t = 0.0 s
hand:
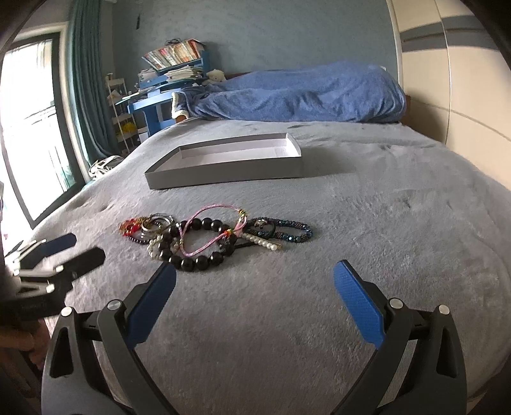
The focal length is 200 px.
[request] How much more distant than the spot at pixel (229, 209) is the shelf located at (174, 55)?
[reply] Around 104.9 centimetres.
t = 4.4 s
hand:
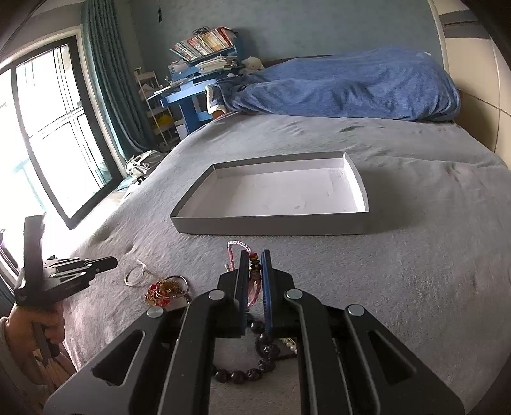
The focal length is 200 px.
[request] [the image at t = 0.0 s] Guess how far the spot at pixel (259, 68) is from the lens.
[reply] Around 147.2 centimetres.
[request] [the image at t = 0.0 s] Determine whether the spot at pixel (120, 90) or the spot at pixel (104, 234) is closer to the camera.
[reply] The spot at pixel (104, 234).
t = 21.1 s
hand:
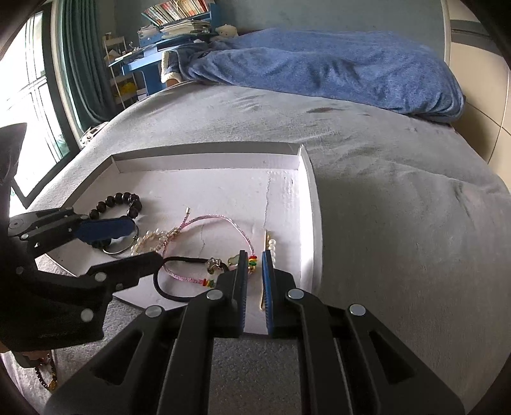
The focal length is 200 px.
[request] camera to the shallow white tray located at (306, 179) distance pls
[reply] Around 16.8 centimetres.
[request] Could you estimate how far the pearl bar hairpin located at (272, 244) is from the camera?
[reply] Around 15.7 centimetres.
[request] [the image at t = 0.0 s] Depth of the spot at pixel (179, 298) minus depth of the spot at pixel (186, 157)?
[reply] Around -34.7 centimetres.
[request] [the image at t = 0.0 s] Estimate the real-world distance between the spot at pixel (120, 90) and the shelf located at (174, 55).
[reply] Around 84.5 centimetres.
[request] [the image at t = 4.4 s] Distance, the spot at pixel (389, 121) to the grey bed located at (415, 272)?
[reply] Around 71.3 centimetres.
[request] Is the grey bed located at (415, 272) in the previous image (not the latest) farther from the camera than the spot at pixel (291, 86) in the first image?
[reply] No.
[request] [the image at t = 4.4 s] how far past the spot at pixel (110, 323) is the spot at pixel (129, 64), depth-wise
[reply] Around 118.3 centimetres.
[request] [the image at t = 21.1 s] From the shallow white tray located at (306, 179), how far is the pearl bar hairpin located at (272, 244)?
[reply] Around 6.4 centimetres.
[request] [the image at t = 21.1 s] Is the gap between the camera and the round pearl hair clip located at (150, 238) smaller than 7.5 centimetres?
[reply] No.
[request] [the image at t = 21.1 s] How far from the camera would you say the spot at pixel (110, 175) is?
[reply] Around 25.0 centimetres.
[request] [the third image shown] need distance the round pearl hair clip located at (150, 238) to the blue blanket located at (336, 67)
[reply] Around 81.2 centimetres.
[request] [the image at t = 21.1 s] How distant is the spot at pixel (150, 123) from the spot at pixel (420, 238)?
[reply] Around 59.6 centimetres.
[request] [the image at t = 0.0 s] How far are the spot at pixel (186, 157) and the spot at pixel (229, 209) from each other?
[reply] Around 30.9 centimetres.
